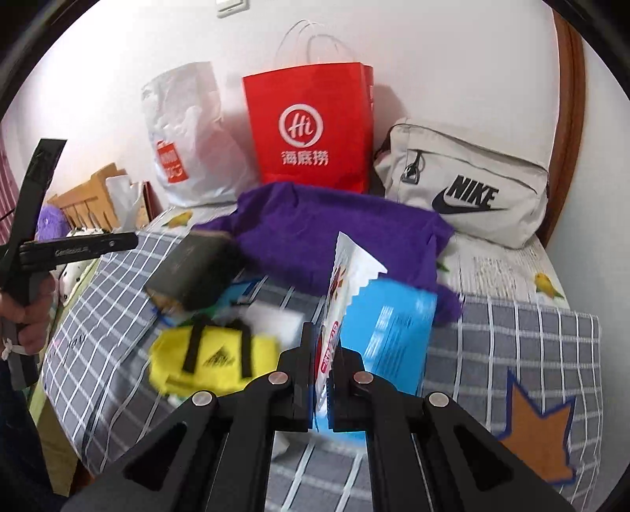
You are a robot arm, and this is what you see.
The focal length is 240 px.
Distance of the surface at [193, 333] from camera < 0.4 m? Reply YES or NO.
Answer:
YES
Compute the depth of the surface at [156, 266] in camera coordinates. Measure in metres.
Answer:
0.354
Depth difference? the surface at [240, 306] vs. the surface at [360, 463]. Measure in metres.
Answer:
0.089
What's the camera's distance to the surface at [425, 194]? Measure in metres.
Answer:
0.370
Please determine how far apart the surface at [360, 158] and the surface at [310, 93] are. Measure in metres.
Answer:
0.148
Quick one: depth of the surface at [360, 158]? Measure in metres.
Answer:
0.401
